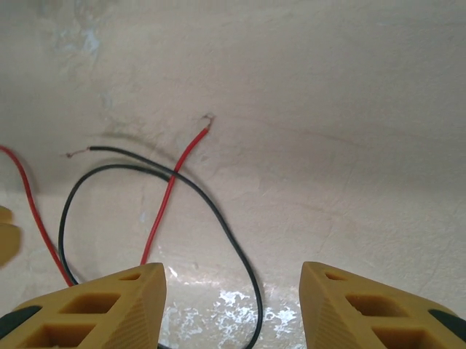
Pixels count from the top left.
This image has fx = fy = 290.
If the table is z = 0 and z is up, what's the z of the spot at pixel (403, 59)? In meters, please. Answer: 0.000 m
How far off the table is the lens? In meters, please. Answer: 0.182 m
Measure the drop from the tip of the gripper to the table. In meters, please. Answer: 0.092 m
